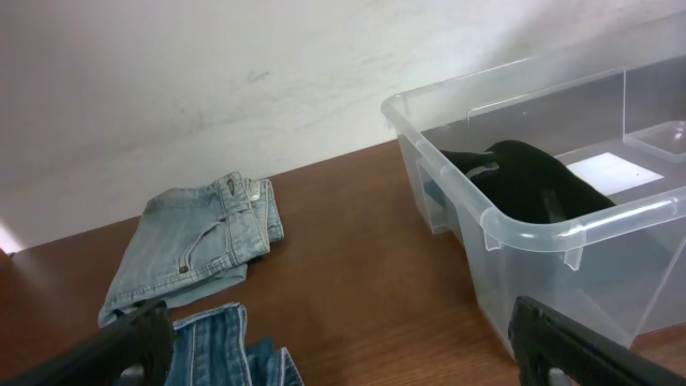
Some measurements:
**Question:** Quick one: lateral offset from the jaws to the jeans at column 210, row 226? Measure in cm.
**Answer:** Roughly 18.1 cm to the left for the jeans at column 210, row 226.

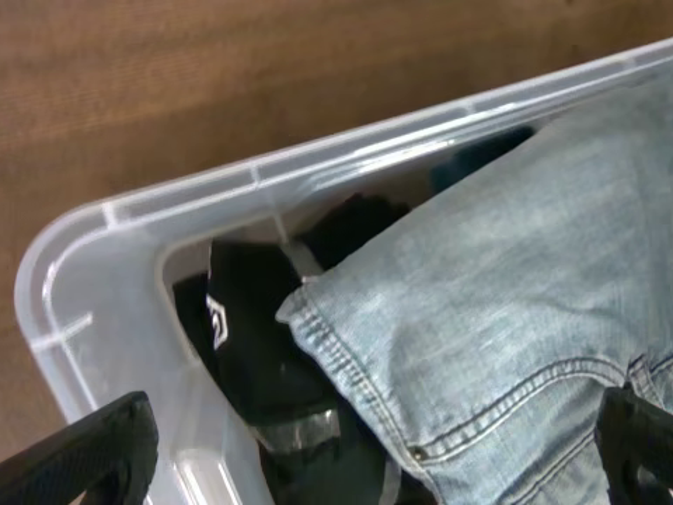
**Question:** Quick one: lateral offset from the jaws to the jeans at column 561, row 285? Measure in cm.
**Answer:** Roughly 8.5 cm to the right for the jeans at column 561, row 285.

